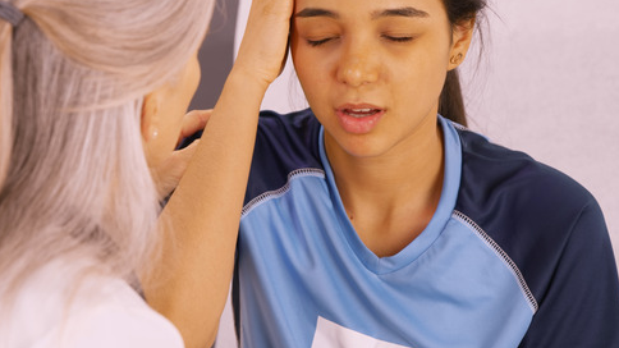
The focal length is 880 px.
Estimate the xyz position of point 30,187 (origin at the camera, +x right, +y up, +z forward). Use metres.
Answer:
(-0.19, -0.01, 0.59)

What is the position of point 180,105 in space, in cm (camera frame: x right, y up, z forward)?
(-11, 6, 74)

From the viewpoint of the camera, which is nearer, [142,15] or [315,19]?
[142,15]

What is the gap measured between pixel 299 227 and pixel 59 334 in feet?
1.60

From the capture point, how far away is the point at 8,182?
1.95ft

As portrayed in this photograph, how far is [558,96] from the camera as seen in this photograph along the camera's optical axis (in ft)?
4.32

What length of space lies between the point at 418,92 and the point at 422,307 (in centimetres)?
22

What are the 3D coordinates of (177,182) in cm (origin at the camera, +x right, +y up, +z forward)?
(-15, -1, 101)

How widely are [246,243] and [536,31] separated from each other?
0.60 m

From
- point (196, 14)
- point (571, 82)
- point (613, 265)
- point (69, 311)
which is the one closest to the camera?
point (69, 311)

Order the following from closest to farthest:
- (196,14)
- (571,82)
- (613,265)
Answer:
(196,14)
(613,265)
(571,82)

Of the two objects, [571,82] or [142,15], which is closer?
[142,15]

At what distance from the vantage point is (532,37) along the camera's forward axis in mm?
1323

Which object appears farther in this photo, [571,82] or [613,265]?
[571,82]

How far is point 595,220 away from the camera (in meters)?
0.89

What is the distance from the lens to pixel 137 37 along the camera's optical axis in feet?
2.05

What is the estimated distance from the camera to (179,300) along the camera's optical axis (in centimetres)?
82

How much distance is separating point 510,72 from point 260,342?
0.60 m

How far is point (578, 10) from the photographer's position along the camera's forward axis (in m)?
1.30

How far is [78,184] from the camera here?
0.60m

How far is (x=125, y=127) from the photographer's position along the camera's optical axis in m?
0.63

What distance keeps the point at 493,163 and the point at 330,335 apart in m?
0.26

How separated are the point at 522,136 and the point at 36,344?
37.7 inches
